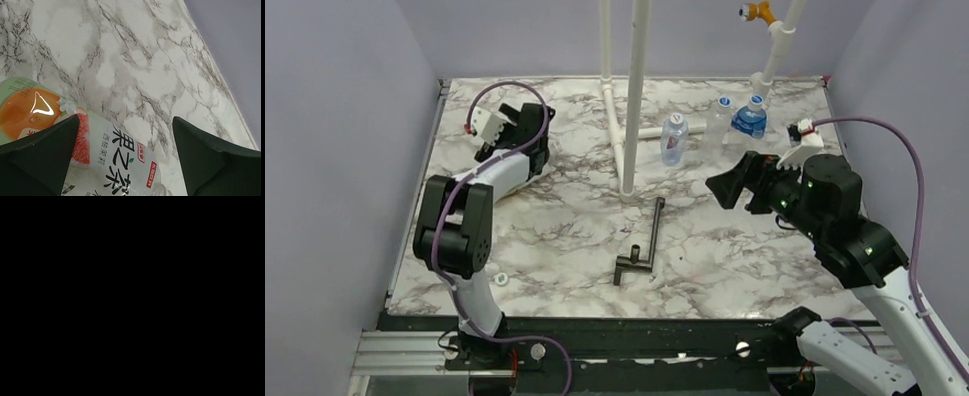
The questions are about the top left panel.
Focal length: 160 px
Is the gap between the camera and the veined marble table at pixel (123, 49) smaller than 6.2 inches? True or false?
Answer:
false
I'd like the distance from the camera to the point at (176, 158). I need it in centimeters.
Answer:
28.0 centimeters
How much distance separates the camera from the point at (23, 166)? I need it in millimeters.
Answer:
75 millimeters
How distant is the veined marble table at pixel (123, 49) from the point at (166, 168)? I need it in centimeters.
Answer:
21.6 centimeters
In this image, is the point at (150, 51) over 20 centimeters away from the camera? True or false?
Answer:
true
